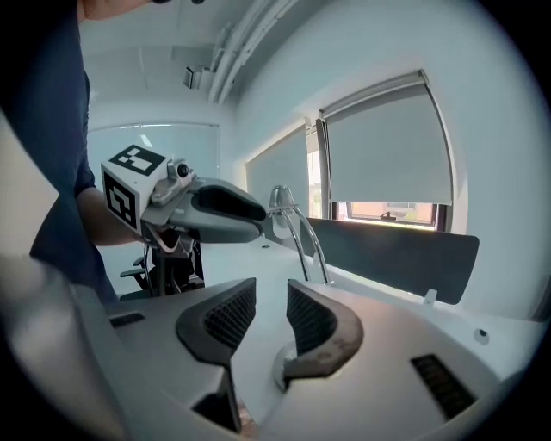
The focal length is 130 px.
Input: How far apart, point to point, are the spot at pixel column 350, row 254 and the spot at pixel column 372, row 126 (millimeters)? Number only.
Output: 751
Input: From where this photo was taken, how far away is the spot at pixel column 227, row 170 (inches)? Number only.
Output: 72.3
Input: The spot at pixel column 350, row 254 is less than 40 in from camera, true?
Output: yes
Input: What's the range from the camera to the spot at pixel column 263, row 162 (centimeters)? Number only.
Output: 148.4
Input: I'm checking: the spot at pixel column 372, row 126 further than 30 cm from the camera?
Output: yes
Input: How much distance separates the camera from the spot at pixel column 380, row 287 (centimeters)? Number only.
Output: 42.2
